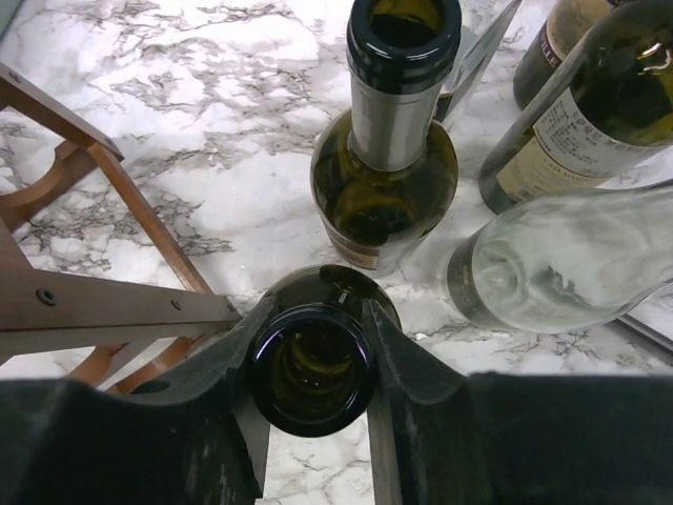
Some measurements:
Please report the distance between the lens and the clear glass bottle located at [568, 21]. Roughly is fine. approximately 28 centimeters
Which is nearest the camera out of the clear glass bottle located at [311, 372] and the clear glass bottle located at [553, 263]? the clear glass bottle located at [311, 372]
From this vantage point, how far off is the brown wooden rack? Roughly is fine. approximately 14 centimeters
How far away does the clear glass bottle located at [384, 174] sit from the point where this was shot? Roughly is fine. approximately 17 centimeters
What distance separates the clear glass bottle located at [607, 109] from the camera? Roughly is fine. approximately 20 centimeters
